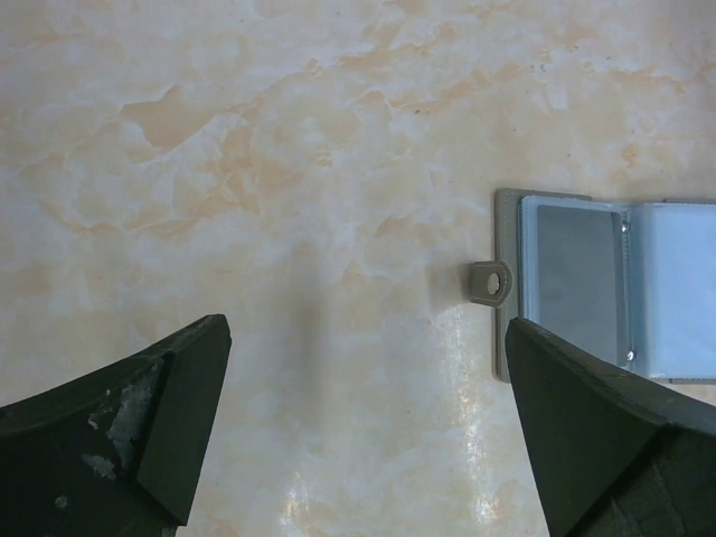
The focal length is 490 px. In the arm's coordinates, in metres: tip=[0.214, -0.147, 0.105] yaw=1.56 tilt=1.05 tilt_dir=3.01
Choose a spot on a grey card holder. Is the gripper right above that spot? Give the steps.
Grey card holder: pixel (643, 274)
Where the gripper would land: (324, 338)
Gap right in the image ≈ 0.174 m
Gap up in the image ≈ 0.037 m
Image right, in the arm's axes = (cos(yaw), sin(yaw)) = (cos(1.56), sin(1.56)) = (0.011, 1.000)
Image up, in the arm's axes = (-sin(yaw), cos(yaw)) = (-1.000, 0.011)
Move = gap right · image right + gap up · image up = 0.174 · (0.011, 1.000) + 0.037 · (-1.000, 0.011) = (-0.035, 0.174) m
Goal = tip + move = (0.214, -0.147) + (-0.035, 0.174) = (0.179, 0.027) m
Distance to move = √((-0.035)² + 0.174²) = 0.177 m
Lined up (within 0.02 m)? 0.177 ≥ 0.02, so no
